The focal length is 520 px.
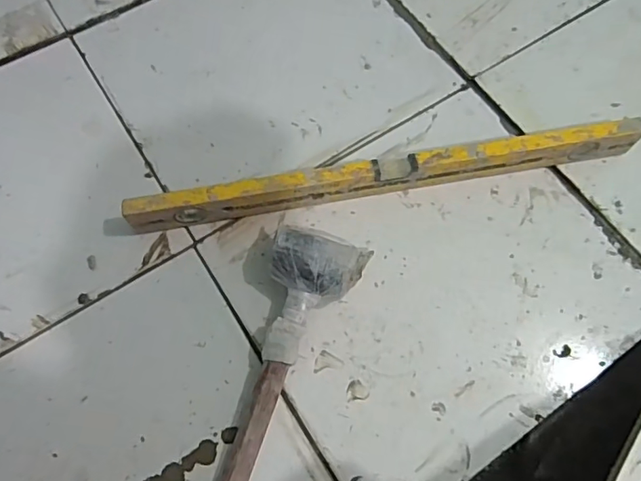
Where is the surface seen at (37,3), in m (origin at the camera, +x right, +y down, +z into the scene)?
(-0.395, -0.331, 0.703)

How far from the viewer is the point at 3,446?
497mm

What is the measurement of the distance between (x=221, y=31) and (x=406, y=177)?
33.5 centimetres

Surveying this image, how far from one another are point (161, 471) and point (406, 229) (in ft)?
1.152

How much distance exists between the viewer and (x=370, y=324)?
1.803 ft

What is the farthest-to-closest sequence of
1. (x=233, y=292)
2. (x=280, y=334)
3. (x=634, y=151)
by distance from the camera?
(x=634, y=151) > (x=233, y=292) > (x=280, y=334)

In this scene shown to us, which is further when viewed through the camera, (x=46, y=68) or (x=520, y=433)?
(x=46, y=68)

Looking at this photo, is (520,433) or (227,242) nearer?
(520,433)

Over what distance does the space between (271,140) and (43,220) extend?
0.911 ft

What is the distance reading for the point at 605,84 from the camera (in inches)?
26.27

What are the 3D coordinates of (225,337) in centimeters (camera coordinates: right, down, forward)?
(-9.9, 10.1, 54.4)

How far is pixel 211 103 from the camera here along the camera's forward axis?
648 millimetres

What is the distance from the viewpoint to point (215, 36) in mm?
686

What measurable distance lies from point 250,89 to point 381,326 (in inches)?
13.41

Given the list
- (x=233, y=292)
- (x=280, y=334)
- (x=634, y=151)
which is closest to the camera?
(x=280, y=334)

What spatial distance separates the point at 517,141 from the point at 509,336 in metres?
0.216

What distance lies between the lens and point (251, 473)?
0.494 m

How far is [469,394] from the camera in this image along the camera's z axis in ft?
1.728

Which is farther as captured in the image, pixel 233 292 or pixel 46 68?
pixel 46 68

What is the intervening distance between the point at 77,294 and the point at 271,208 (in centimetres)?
22.8

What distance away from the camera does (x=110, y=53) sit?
68.0 cm

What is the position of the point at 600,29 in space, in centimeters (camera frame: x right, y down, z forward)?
(38.3, -28.9, 69.9)

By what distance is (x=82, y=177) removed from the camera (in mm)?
609
